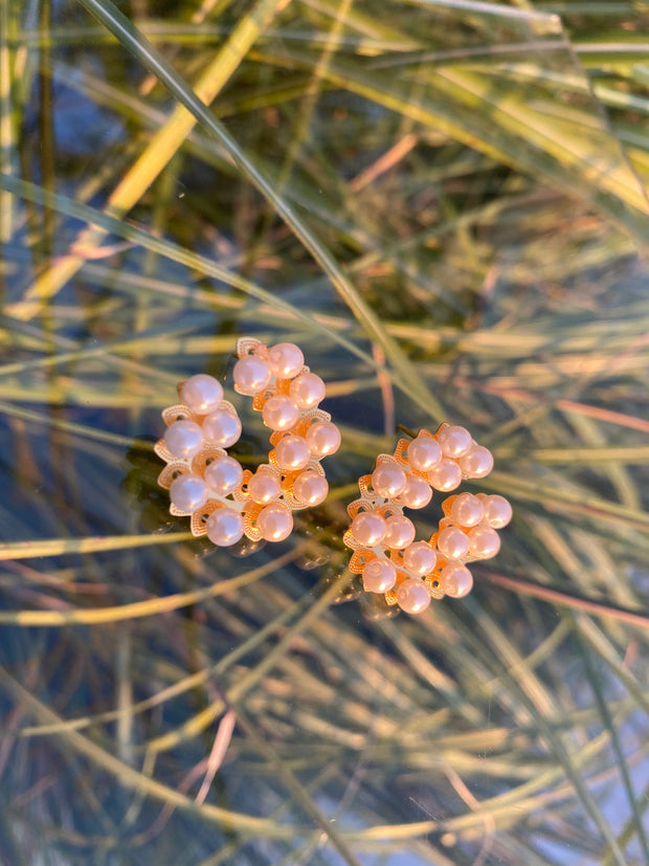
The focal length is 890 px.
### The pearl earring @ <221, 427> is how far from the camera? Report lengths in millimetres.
144

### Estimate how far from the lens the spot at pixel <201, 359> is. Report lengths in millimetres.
164

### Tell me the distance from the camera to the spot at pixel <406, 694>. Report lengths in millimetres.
165

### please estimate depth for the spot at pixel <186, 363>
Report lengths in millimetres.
164

